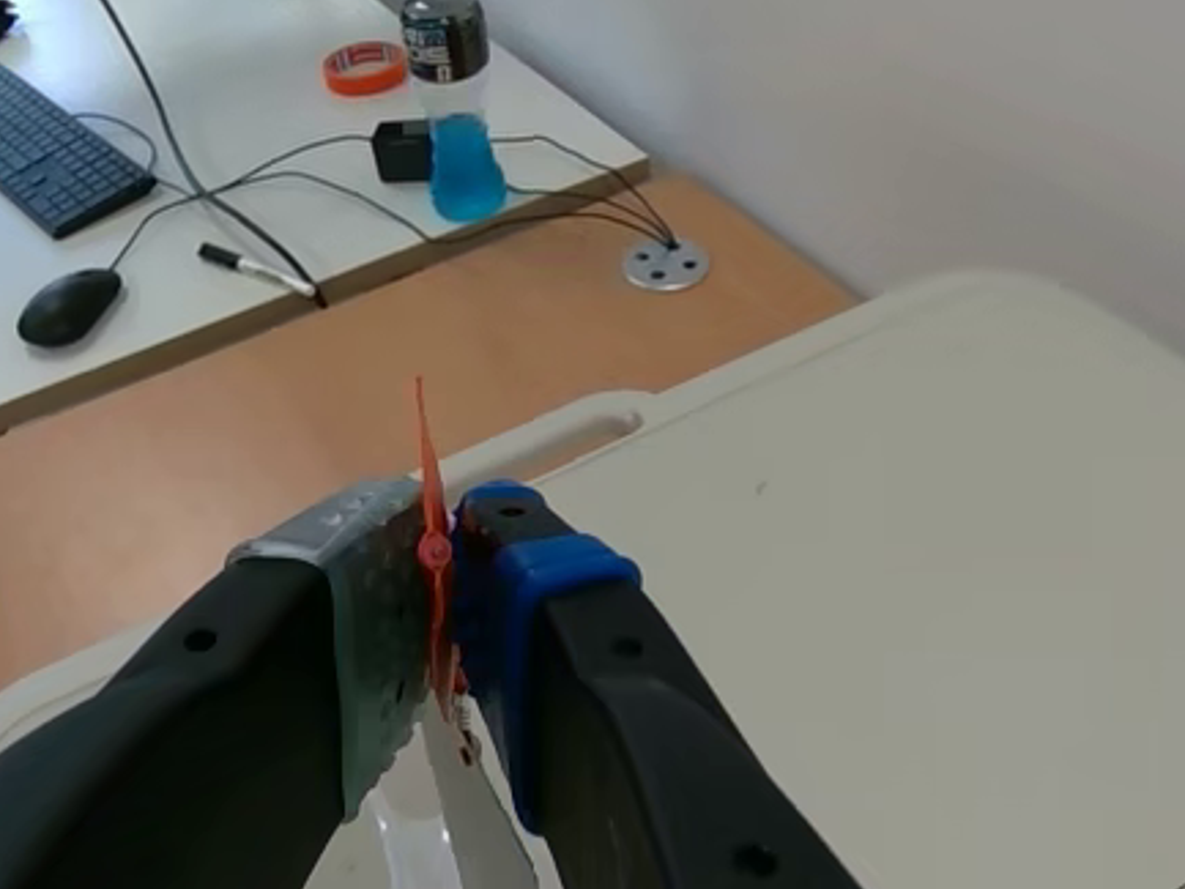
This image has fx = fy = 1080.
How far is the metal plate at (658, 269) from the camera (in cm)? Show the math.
Actual size ≈ 7.3 cm
Edges: (625, 265), (710, 265)
Size in pixels = 710 − 625 = 85 px
Distance from the camera = focal length × actual size / size in pixels = 1080 × 7.3 / 85 = 92.8 cm
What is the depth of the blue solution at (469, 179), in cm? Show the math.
Actual size ≈ 9.4 cm
Edges: (469, 113), (469, 220)
Size in pixels = 220 − 113 = 107 px
Distance from the camera = focal length × actual size / size in pixels = 1080 × 9.4 / 107 = 94.9 cm
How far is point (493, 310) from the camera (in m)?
0.905
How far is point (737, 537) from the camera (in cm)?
42.1
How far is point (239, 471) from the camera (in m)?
0.796
